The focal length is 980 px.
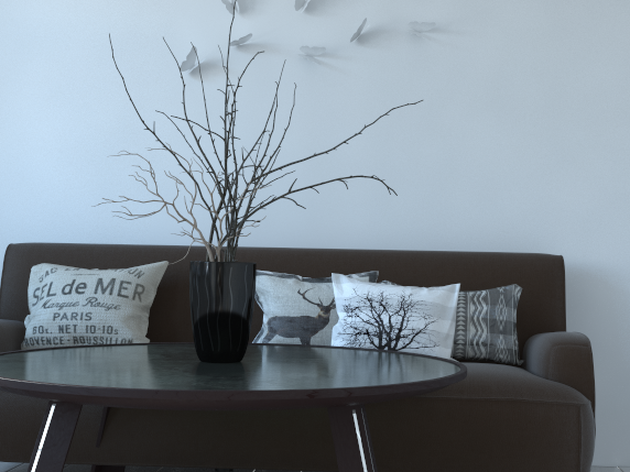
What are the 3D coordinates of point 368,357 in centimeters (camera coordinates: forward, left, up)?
(288, -16, -36)

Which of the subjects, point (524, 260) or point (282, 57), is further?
point (282, 57)

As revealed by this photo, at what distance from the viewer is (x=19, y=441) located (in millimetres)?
3011

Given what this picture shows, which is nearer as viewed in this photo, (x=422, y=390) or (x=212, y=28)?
(x=422, y=390)

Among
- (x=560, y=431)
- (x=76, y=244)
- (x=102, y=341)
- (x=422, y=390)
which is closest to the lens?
(x=422, y=390)

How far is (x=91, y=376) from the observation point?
2.26 m

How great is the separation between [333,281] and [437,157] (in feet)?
2.59

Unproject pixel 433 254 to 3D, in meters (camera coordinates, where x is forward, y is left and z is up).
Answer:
(3.68, -0.45, -0.07)

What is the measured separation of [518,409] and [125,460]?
3.92ft

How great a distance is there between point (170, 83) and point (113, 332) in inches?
43.7

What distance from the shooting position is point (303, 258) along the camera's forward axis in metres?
3.71

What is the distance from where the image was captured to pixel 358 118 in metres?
3.94

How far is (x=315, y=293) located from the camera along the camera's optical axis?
135 inches

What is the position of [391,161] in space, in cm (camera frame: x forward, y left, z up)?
(392, -31, 30)

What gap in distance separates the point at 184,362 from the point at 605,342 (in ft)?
6.28

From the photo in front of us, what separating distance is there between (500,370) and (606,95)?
1.39 m

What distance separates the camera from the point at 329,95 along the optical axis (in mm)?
3957

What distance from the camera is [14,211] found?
4062mm

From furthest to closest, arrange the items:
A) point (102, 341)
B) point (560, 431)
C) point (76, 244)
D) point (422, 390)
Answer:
point (76, 244), point (102, 341), point (560, 431), point (422, 390)

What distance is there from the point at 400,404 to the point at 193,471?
1.07m

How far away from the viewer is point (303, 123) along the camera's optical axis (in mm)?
3962

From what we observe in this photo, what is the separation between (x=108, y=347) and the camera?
121 inches

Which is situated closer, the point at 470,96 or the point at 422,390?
the point at 422,390
